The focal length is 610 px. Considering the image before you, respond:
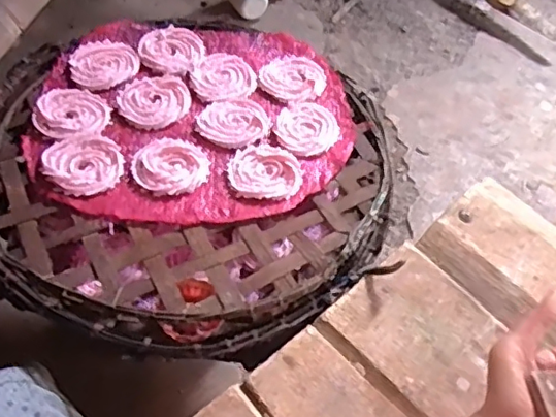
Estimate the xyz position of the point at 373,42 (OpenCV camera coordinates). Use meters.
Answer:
(0.214, -0.369, 1.363)

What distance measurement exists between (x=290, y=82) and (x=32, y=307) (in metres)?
0.384

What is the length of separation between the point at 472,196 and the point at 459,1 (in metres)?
1.011

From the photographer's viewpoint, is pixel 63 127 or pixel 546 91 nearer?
pixel 63 127

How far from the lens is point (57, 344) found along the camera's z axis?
82.5 cm

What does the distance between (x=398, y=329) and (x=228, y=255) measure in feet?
0.553

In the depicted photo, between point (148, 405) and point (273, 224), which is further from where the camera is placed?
point (148, 405)

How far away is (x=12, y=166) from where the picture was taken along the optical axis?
631 millimetres

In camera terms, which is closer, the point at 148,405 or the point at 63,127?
the point at 63,127

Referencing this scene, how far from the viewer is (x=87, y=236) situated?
0.575 metres

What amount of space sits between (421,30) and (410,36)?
0.038 metres

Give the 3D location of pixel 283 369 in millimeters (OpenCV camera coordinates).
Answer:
(4, 135, 516)

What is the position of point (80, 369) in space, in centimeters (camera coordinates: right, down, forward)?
(-26.4, 21.5, 82.0)

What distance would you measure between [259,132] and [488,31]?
0.952 metres

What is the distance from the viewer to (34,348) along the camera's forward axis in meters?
0.847

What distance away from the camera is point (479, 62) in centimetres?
134.4

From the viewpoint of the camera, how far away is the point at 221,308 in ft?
1.737

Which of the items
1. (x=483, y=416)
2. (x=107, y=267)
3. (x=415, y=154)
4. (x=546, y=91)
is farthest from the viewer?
(x=546, y=91)

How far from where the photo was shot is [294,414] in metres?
0.493

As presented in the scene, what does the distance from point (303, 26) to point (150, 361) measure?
0.841 meters

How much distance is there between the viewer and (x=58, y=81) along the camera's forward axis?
0.711 m

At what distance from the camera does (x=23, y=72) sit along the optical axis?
700mm

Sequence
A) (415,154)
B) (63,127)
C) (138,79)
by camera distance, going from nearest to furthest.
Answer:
(63,127) → (138,79) → (415,154)
